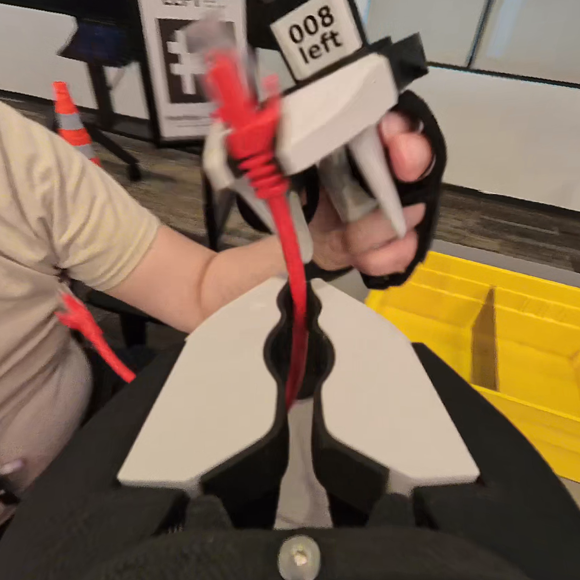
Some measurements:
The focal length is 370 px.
Going straight from the yellow bin at <579, 400> to point <253, 408> covers 0.52 m.
Point <9, 335> lies at a distance from point <194, 80> of about 0.67 m.
The range from the camera to the yellow bin at <579, 400> is 0.43 m.
Of point <253, 408> and point <194, 80>, the lower depth value goes to point <253, 408>.
Looking through the camera, point <9, 335> is about 0.38 m away.
